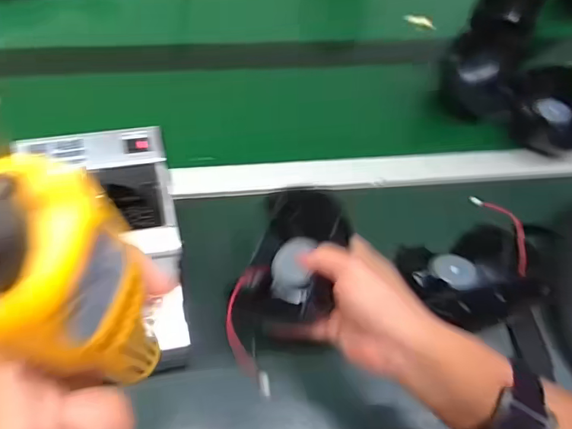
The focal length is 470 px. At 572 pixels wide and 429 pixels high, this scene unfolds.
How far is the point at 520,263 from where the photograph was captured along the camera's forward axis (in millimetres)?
508

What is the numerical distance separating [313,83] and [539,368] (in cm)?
61.5

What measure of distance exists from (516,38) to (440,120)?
13.6cm

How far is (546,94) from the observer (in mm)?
670

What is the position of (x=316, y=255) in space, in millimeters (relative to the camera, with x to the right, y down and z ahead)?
(22, 35, 405)

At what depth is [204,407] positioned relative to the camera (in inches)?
20.75

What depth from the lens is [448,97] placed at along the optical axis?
72.8 cm

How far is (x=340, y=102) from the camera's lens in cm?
90.7

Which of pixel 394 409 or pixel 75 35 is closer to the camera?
pixel 394 409

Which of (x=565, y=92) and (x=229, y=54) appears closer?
(x=565, y=92)

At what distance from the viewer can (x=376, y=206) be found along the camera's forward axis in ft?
2.501

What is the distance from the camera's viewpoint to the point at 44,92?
0.971 m

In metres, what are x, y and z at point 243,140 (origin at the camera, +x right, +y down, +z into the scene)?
(-0.102, -0.161, 1.034)

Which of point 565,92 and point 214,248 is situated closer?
point 214,248

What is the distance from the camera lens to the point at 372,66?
849 mm

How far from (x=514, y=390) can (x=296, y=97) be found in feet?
2.353

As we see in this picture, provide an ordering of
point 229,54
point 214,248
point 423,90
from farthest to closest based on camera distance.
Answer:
1. point 229,54
2. point 423,90
3. point 214,248

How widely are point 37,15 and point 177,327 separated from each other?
82.7cm

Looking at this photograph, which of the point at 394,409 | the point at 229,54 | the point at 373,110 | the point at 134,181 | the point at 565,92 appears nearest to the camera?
the point at 134,181

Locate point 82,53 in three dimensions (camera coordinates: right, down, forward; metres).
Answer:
(-0.448, -0.351, 0.963)

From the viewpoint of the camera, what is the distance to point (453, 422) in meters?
0.355

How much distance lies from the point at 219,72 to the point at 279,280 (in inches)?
27.84
